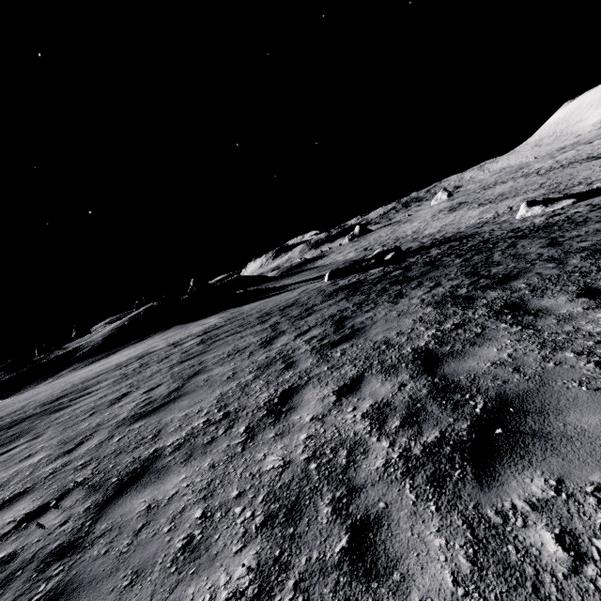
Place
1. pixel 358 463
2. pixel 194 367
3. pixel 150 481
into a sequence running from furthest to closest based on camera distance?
pixel 194 367 > pixel 150 481 > pixel 358 463

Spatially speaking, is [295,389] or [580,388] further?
[295,389]

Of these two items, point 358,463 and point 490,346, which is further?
point 490,346

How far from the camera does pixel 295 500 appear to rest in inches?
99.3

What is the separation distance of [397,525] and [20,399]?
21.0m

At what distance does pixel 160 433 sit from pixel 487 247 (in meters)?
14.3

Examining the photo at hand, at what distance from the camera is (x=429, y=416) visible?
303cm

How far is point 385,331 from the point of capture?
20.2 ft

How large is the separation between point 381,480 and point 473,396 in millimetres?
1394

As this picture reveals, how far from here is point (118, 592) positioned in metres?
2.22

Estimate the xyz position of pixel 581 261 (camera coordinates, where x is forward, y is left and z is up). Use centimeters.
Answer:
(658, -616, 85)

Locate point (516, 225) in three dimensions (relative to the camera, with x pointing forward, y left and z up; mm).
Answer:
(19188, -13821, 4767)

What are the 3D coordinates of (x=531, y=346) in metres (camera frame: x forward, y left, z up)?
(3.69, -2.84, -0.57)

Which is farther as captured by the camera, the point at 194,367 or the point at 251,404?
the point at 194,367

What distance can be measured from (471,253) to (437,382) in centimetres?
1157

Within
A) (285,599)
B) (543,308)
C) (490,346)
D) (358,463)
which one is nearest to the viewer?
(285,599)

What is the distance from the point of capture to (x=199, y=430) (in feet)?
14.6

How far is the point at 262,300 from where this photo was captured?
72.8 feet

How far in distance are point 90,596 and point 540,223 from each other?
21047 millimetres

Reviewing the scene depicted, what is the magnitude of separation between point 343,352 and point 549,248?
310 inches

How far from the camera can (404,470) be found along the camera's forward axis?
2457 millimetres

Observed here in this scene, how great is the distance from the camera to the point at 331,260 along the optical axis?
70.8 metres

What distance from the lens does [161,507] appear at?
301 centimetres
